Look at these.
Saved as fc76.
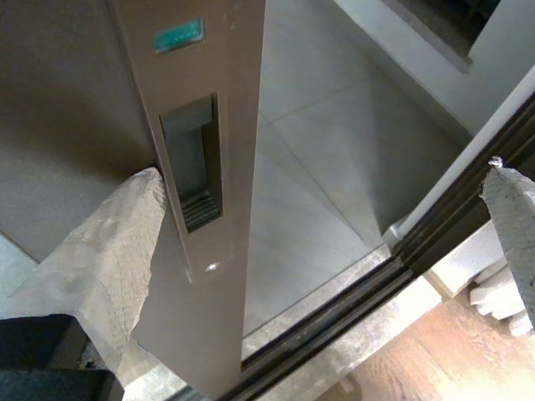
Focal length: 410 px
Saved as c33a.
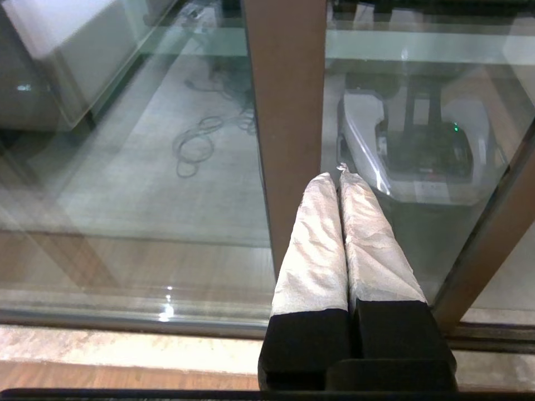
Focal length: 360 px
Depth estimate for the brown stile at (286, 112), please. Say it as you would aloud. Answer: Forty-two centimetres
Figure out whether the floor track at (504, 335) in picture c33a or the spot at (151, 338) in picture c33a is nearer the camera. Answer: The floor track at (504, 335) in picture c33a
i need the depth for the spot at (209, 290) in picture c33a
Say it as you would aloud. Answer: Ninety-seven centimetres
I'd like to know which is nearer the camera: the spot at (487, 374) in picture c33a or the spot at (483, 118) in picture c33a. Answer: The spot at (483, 118) in picture c33a
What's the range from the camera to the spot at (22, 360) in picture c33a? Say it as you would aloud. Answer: One hundred seventeen centimetres
